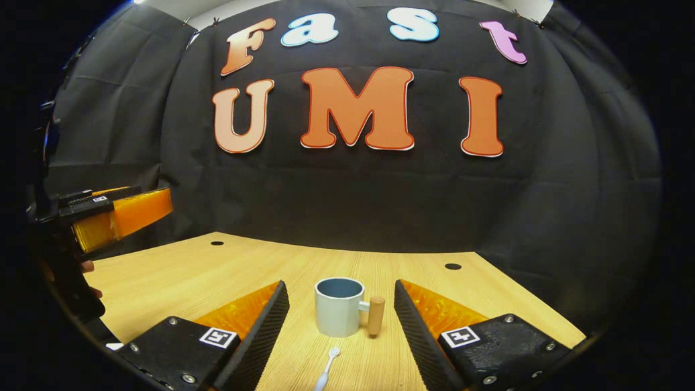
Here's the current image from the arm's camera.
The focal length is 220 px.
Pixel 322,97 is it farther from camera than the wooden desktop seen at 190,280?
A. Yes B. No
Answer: A.
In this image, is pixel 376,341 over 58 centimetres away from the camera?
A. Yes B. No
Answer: B.
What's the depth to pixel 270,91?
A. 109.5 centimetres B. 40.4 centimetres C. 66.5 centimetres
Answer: C.
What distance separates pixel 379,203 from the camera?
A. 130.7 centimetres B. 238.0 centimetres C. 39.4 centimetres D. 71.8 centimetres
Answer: D.
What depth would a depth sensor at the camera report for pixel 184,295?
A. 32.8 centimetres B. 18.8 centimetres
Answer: A.
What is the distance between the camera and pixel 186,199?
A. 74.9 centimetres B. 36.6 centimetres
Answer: A.
